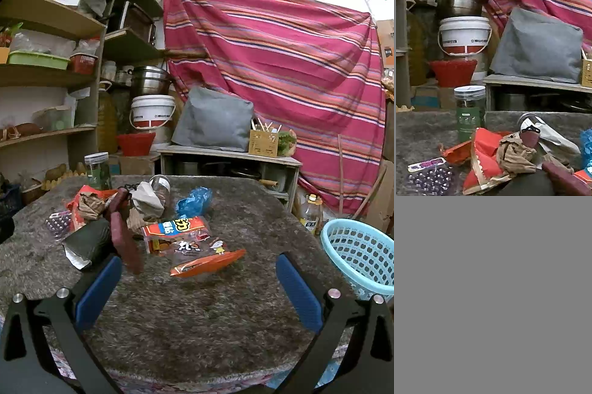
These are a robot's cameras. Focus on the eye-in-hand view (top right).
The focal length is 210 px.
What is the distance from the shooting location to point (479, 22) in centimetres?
114.6

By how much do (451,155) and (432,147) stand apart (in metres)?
0.112

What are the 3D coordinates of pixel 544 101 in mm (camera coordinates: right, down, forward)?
(287, 15, 1190)

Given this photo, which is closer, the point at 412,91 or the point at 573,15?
the point at 412,91

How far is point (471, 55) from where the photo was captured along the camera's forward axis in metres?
1.166

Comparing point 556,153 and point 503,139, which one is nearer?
point 503,139

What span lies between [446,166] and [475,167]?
0.261ft

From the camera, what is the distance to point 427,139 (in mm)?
458

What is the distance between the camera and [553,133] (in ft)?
1.119

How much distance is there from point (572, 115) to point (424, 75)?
2.736ft

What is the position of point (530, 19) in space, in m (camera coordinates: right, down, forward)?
(0.200, -0.416, 1.060)

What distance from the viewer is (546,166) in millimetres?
262

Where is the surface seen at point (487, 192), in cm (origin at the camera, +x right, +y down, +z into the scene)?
(-0.8, 13.5, 28.3)

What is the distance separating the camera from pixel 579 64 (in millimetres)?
1005

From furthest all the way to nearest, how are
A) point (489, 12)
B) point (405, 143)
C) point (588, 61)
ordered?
1. point (489, 12)
2. point (588, 61)
3. point (405, 143)

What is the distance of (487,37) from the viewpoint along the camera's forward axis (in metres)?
1.216

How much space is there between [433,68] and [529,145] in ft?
2.660

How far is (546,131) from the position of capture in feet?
1.142

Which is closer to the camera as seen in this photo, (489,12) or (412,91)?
(412,91)

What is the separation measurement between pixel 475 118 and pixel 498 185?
0.433 ft

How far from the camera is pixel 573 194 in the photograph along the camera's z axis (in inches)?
8.43

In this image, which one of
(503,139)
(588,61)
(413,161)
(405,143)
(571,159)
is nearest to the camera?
(503,139)

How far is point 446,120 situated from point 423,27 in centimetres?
86.1
